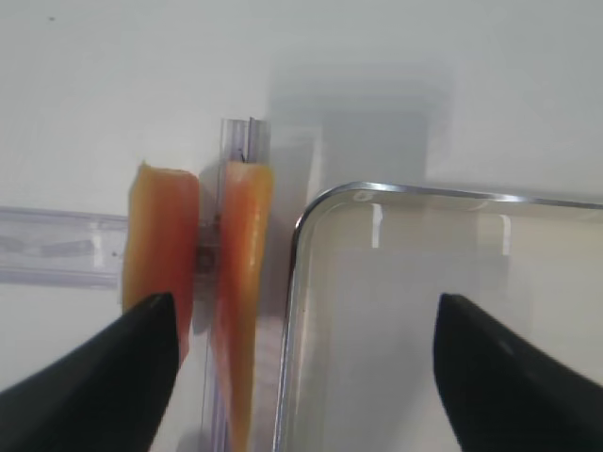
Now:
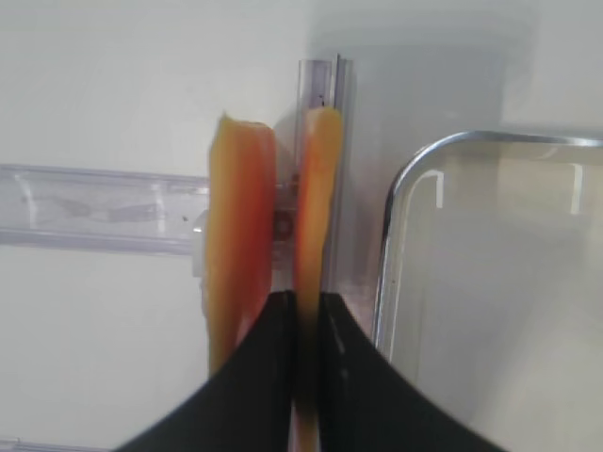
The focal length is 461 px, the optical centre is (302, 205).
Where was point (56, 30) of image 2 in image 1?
[3, 84]
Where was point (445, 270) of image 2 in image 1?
[346, 300]
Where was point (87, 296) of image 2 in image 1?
[15, 327]
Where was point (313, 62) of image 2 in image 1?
[233, 121]
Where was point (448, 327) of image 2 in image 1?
[349, 350]
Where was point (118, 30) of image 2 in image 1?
[60, 87]
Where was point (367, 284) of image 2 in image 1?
[280, 313]
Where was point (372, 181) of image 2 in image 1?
[283, 222]
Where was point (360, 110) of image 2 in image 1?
[273, 162]
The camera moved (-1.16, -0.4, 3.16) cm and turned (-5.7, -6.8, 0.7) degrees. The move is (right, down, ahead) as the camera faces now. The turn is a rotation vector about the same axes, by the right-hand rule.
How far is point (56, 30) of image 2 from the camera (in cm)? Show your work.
Match in image 1: (3, 84)
Lens distortion: small
With the camera's turn undone = (3, 84) rotated by (5.7, 6.8, -0.7) degrees = (66, 47)
Shift in y = 47 - 30 = 17 px
Pixels from centre = 47 - 205 = -158 px
Depth = (focal length * move down - pixels from centre * move ahead) / shift = (461 * (-0.4) - (-158) * 3.16) / 17 = (-184.4 - (-499.28)) / 17 = 314.88 / 17 = 18.5 cm
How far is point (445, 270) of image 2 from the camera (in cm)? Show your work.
Match in image 1: (346, 300)
Lens distortion: small
With the camera's turn undone = (346, 300) rotated by (5.7, 6.8, -0.7) degrees = (402, 253)
Shift in x = 402 - 445 = -43 px
Pixels from centre = 402 - 302 = 100 px
Depth = (focal length * move right - pixels from centre * move ahead) / shift = (461 * (-1.16) - 100 * 3.16) / (-43) = (-534.76 - 316) / (-43) = -850.76 / (-43) = 19.8 cm
